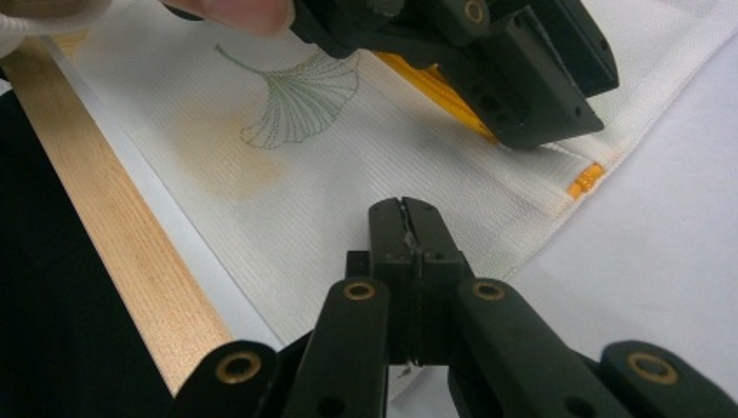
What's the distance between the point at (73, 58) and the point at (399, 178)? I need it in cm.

17 centimeters

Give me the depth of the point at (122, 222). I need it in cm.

16 centimeters

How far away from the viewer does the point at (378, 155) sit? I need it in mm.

124 millimeters

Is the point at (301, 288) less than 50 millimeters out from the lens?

No

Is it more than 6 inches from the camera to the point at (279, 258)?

No

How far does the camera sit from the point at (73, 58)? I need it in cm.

17 centimeters

